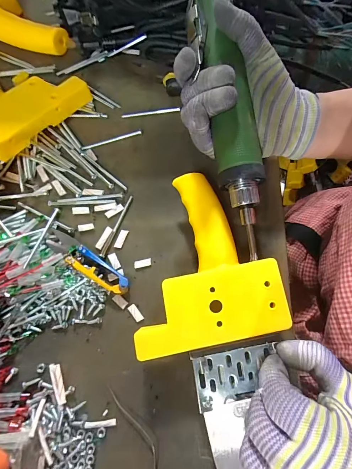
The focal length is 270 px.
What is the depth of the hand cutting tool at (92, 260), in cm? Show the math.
Edge pixels: (49, 240), (126, 292)
Actual span across the view ≈ 9.3 cm
Span in pixels = √((126 - 49)² + (292 - 240)²) = 93 px
Depth = focal length · actual span / span in pixels = 270 · 9.3 / 93 = 27.0 cm
